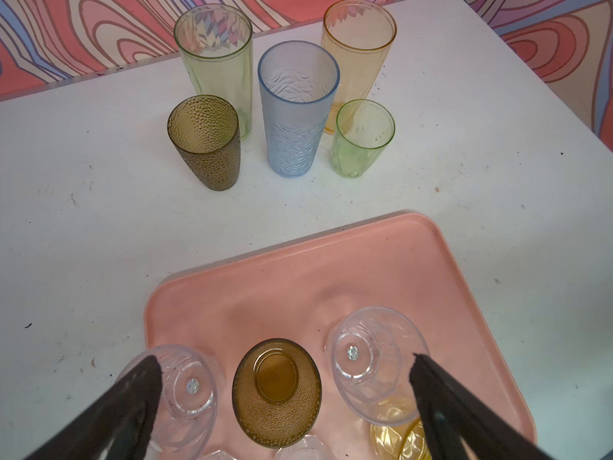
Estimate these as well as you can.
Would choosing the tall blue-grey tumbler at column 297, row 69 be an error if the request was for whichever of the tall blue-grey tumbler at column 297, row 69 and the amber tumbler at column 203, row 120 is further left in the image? yes
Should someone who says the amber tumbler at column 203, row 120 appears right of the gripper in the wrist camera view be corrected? yes
